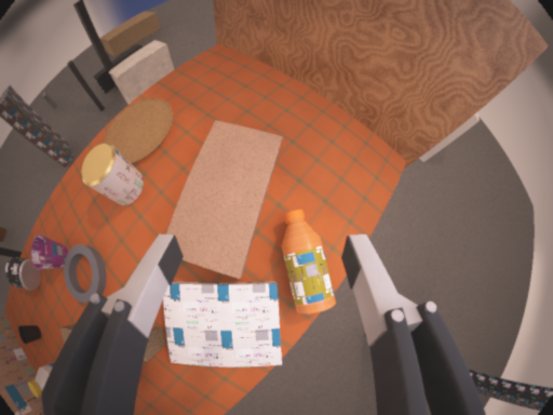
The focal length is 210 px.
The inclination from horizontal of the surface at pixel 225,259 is 0 degrees.
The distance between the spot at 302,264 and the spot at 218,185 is 16 centimetres.
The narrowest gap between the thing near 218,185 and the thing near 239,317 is 1 centimetre.
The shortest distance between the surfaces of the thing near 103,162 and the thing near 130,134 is 1 centimetre.
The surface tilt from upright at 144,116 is 90 degrees.
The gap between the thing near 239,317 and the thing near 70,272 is 15 centimetres.
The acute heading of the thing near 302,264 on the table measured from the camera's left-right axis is 77 degrees.
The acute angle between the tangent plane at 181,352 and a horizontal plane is 0 degrees.
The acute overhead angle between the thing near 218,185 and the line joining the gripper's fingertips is 75 degrees.
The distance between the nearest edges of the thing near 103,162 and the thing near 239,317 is 16 centimetres.
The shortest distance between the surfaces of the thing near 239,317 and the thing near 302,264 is 2 centimetres.
